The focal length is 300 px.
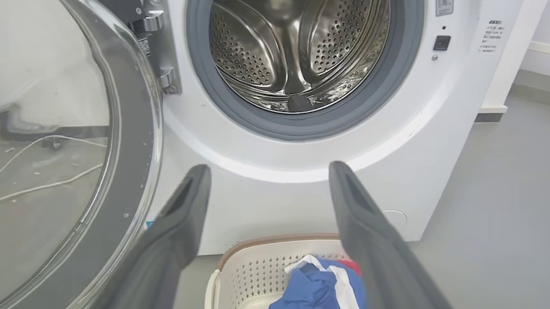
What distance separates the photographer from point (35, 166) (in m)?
0.270

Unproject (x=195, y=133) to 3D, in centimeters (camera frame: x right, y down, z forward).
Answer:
(-13.3, -3.6, 50.6)

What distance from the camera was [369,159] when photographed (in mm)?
548

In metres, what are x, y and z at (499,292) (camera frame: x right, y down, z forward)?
(0.488, 0.301, 0.622)

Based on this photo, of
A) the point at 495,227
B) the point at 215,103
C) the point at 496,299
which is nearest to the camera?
the point at 215,103

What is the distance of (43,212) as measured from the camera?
0.935 ft

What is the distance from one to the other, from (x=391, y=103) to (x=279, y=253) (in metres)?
0.341

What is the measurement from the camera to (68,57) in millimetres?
259

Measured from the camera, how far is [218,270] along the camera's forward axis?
49.5cm

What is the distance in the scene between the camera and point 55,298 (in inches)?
11.22

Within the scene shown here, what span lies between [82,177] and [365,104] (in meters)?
0.411

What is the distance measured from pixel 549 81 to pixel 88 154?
2.036 meters

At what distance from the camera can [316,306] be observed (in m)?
0.491

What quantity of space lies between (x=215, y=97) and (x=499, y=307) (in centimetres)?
70.5

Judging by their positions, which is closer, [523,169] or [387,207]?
[387,207]

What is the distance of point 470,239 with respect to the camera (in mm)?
743

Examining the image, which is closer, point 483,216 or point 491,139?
point 483,216
